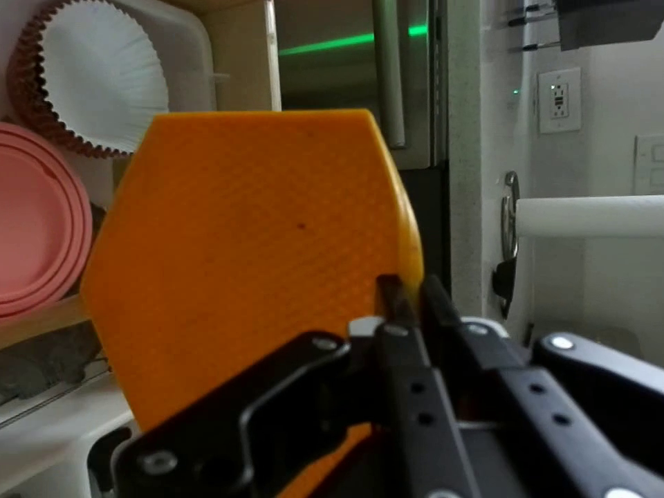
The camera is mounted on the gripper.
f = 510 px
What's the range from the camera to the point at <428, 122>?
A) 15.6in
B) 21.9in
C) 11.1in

B) 21.9in

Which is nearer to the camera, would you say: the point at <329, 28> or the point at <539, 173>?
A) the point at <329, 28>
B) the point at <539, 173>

A) the point at <329, 28>

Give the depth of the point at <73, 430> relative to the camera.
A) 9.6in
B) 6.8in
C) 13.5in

A) 9.6in

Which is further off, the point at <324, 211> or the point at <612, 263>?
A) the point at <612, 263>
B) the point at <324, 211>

A) the point at <612, 263>

